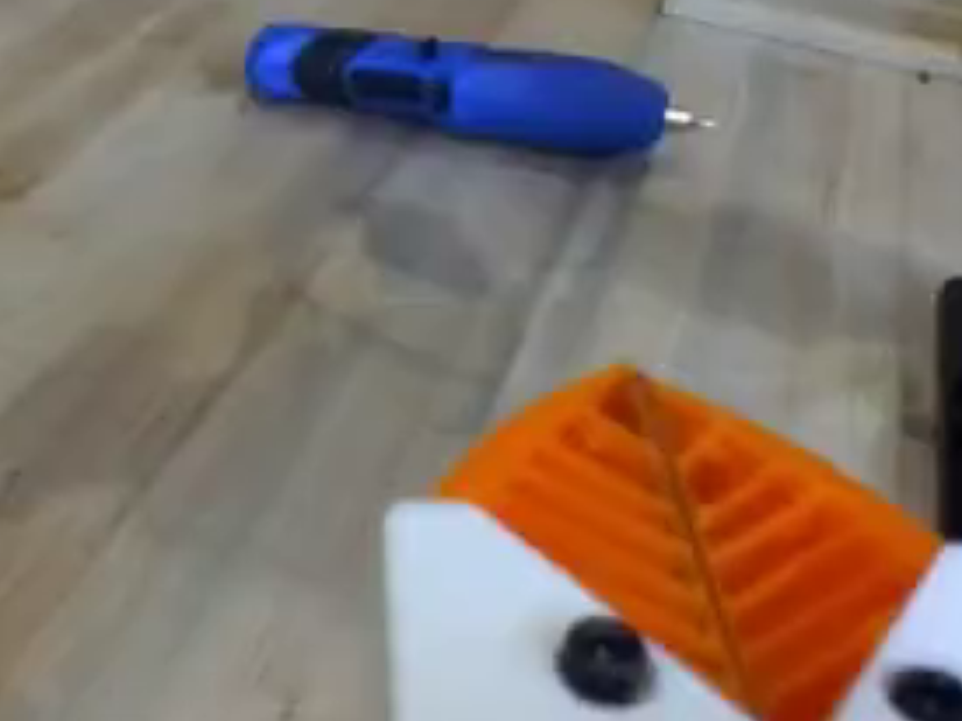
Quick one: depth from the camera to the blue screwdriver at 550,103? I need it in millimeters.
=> approximately 597mm
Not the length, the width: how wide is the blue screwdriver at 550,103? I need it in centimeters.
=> approximately 4.3cm
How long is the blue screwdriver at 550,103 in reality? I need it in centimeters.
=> approximately 23.2cm
